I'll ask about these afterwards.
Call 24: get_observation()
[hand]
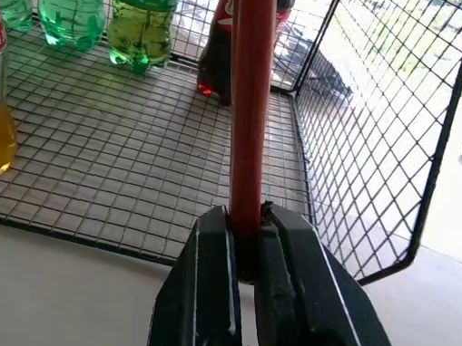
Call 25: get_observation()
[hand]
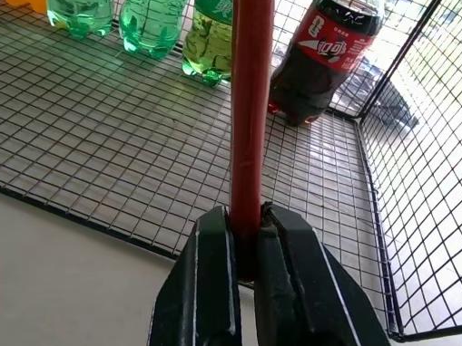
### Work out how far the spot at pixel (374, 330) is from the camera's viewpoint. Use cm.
approximately 6.0 cm

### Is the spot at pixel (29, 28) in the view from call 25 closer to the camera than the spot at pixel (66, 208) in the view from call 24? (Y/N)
N

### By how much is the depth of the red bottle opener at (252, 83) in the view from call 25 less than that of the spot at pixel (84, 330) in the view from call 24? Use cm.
8.5 cm

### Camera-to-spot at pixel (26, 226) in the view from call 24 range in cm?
approximately 18.8 cm

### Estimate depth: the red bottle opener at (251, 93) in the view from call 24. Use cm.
approximately 7.4 cm

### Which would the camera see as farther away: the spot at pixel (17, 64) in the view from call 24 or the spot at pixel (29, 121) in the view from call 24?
the spot at pixel (17, 64) in the view from call 24

